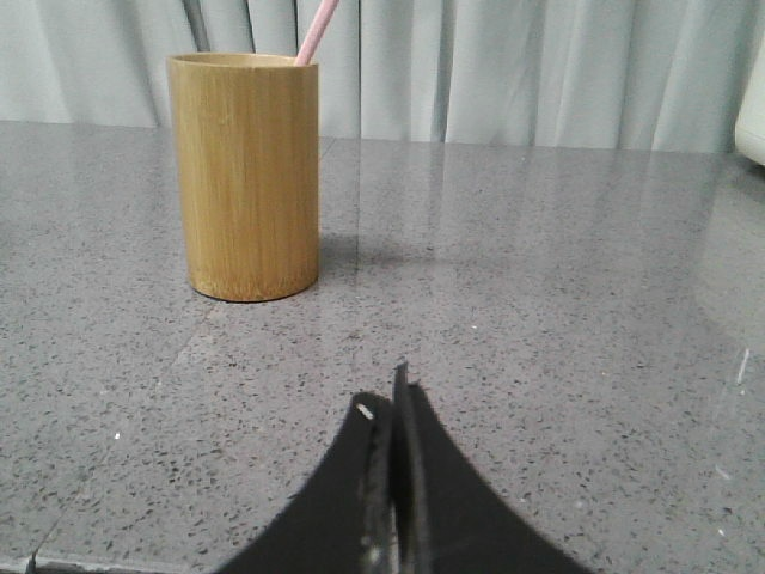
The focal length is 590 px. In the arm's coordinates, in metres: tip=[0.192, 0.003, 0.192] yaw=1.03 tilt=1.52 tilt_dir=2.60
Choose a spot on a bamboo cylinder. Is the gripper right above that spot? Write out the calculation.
Bamboo cylinder: pixel (245, 175)
Spot straight below the gripper: below the image
Gap right in the image ≈ -0.074 m
Gap up in the image ≈ 0.213 m
Image right, in the arm's axes = (cos(yaw), sin(yaw)) = (cos(1.03), sin(1.03)) = (0.515, 0.857)
Image up, in the arm's axes = (-sin(yaw), cos(yaw)) = (-0.857, 0.515)
Move = gap right · image right + gap up · image up = -0.074 · (0.515, 0.857) + 0.213 · (-0.857, 0.515) = (-0.221, 0.046) m
Goal = tip + move = (0.192, 0.003) + (-0.221, 0.046) = (-0.029, 0.049) m
Distance to move = √((-0.221)² + 0.046²) = 0.226 m
Lined up (within 0.02 m)? 0.226 ≥ 0.02, so no
